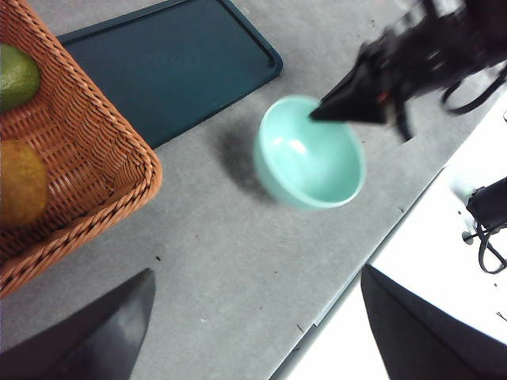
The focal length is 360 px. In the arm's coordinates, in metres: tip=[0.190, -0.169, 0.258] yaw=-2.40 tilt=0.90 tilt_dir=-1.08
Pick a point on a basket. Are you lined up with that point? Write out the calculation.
Basket: pixel (104, 172)
Where the gripper would land if it went straight down: (182, 348)
Error right in the image ≈ -0.092 m
Error up in the image ≈ 0.150 m
Image right, in the arm's axes = (cos(yaw), sin(yaw)) = (cos(-2.40), sin(-2.40)) = (-0.737, -0.675)
Image up, in the arm's axes = (-sin(yaw), cos(yaw)) = (0.675, -0.737)
Move = error right · image right + error up · image up = -0.092 · (-0.737, -0.675) + 0.150 · (0.675, -0.737) = (0.169, -0.048) m
New position = tip + move = (0.190, -0.169) + (0.169, -0.048) = (0.359, -0.217) m
Length of the move = √(0.169² + (-0.048)²) = 0.176 m
Lined up (within 0.02 m)? 0.176 ≥ 0.02, so no
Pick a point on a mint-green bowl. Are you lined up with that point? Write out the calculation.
Mint-green bowl: pixel (310, 162)
Where the gripper would land if it went straight down: (182, 348)
Error right in the image ≈ 0.128 m
Error up in the image ≈ 0.204 m
Image right, in the arm's axes = (cos(yaw), sin(yaw)) = (cos(-2.40), sin(-2.40)) = (-0.737, -0.675)
Image up, in the arm's axes = (-sin(yaw), cos(yaw)) = (0.675, -0.737)
Move = error right · image right + error up · image up = 0.128 · (-0.737, -0.675) + 0.204 · (0.675, -0.737) = (0.043, -0.237) m
New position = tip + move = (0.190, -0.169) + (0.043, -0.237) = (0.233, -0.406) m
Length of the move = √(0.043² + (-0.237)²) = 0.241 m
Lined up (within 0.02 m)? 0.241 ≥ 0.02, so no
